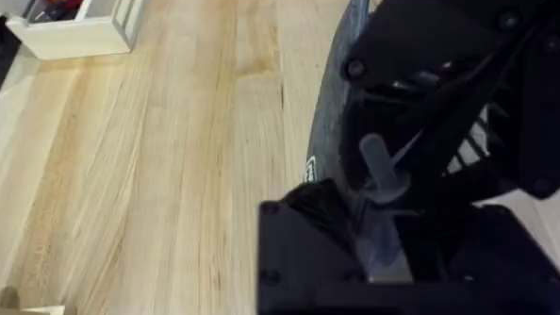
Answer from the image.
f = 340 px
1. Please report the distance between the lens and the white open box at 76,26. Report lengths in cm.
The white open box at 76,26 sits about 35.8 cm away.
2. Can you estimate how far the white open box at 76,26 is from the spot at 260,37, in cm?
The distance is about 19.0 cm.
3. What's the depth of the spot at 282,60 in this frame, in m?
Approximately 0.354 m.
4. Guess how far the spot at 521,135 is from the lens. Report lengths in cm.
Maybe 11.3 cm.
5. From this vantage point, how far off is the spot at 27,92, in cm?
37.6 cm.
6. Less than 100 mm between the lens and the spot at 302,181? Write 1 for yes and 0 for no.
0
